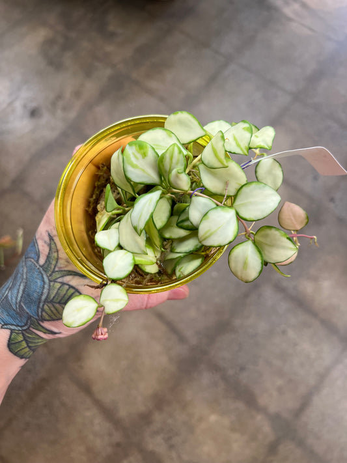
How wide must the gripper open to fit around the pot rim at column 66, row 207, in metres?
roughly 0.119 m
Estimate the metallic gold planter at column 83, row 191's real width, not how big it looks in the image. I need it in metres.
I'd put it at 0.123 m.
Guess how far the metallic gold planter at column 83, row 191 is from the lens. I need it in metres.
The metallic gold planter at column 83, row 191 sits about 0.356 m away.
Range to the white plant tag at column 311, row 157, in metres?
The depth is 0.291 m.
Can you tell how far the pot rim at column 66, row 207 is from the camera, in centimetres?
About 34.5 cm from the camera.
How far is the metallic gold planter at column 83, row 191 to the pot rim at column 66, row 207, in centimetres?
About 1.9 cm apart.
